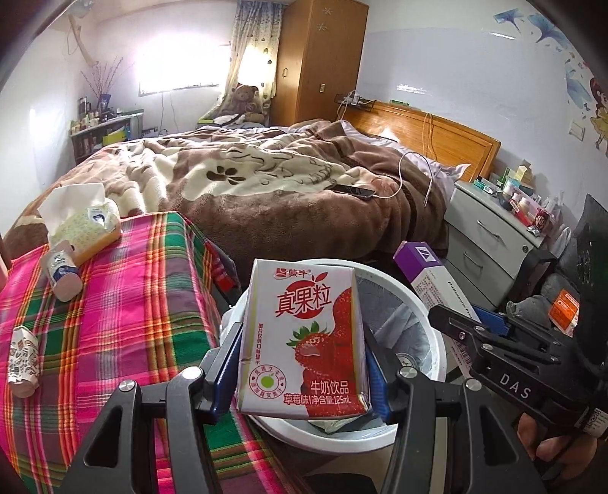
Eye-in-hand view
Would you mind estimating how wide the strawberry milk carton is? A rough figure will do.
~5 centimetres
